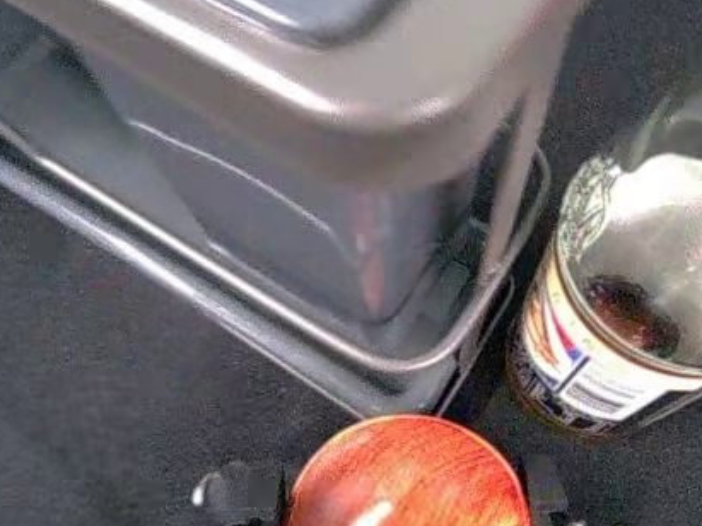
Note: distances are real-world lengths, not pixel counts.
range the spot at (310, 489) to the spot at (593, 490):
8 cm
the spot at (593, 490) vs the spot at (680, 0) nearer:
The spot at (593, 490)
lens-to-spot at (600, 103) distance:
25 cm
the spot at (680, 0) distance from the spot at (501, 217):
21 cm
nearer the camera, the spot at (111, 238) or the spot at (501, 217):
The spot at (501, 217)
